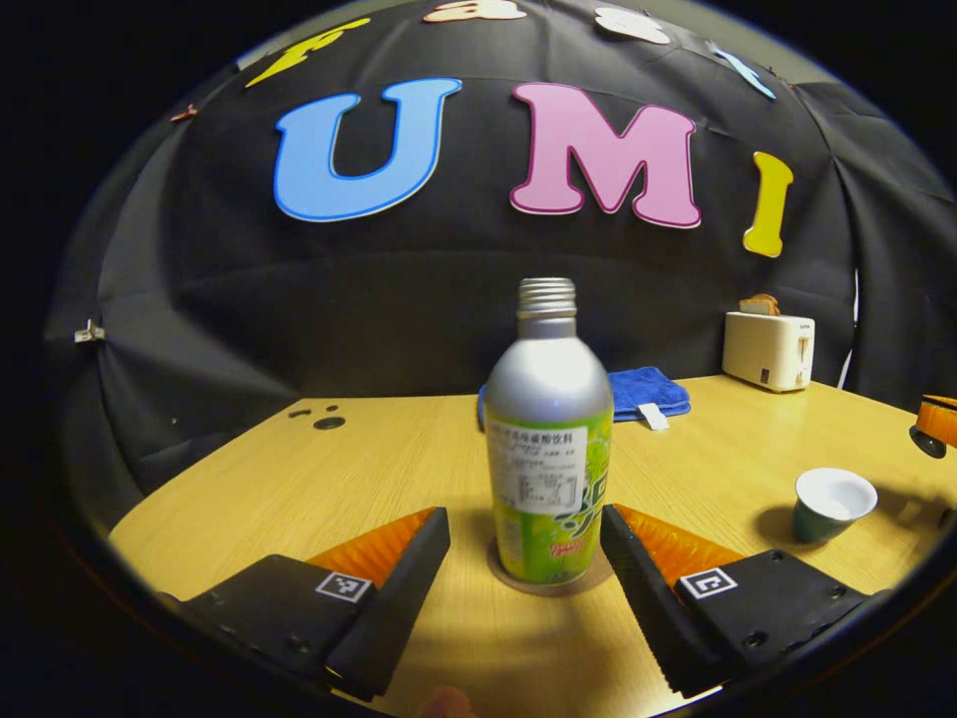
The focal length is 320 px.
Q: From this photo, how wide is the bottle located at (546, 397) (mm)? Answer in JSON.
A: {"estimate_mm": 56}
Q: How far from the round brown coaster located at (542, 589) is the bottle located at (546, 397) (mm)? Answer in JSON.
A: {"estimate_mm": 147}
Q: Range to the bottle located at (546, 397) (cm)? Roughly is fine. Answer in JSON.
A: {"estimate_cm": 12}
